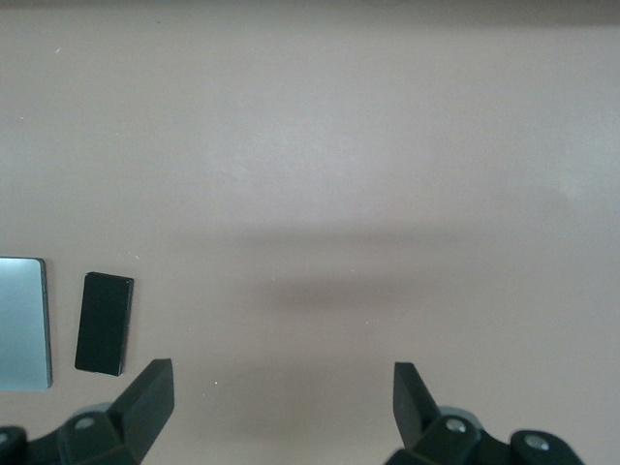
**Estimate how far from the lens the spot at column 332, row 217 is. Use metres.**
0.565

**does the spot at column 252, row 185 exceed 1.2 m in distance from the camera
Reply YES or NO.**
NO

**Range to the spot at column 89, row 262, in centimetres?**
57.4

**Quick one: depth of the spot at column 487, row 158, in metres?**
0.556

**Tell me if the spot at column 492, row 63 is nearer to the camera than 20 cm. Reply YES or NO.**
NO

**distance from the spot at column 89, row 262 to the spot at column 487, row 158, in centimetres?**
62.5

